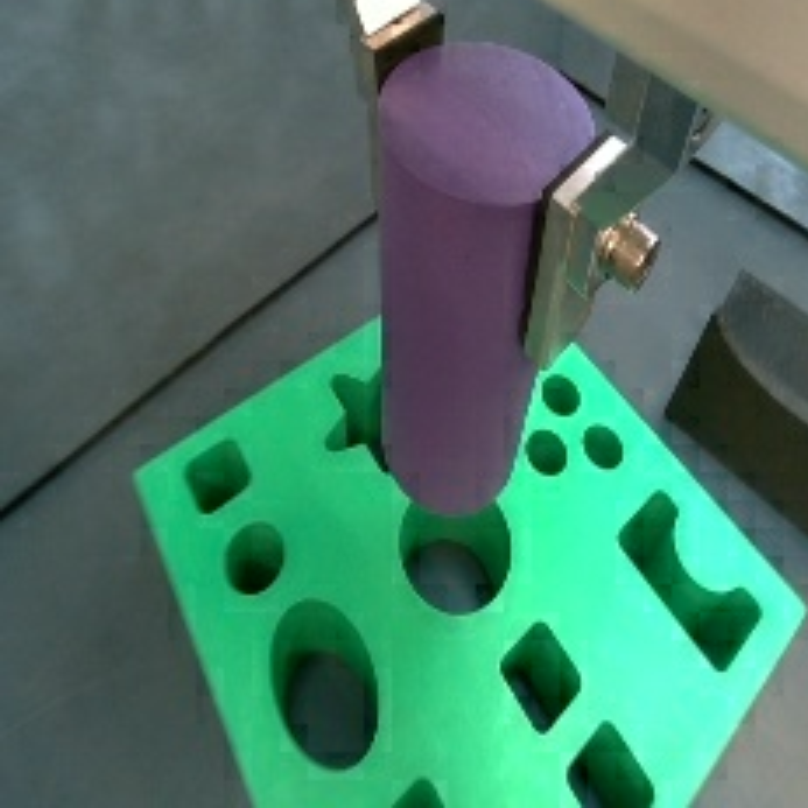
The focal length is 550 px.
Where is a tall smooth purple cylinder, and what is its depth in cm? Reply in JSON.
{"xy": [473, 138], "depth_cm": 11.9}
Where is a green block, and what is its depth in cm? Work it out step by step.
Position in the image: (627, 631)
Edge pixels: (166, 564), (767, 564)
Size in pixels = 767 - 166 = 601 px
True size ≈ 28.3 cm
Distance from the camera = focal length · true size / size in pixels = 550 · 28.3 / 601 = 25.9 cm
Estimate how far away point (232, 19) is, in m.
0.371
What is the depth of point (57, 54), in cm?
30.9
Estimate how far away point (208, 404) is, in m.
0.344
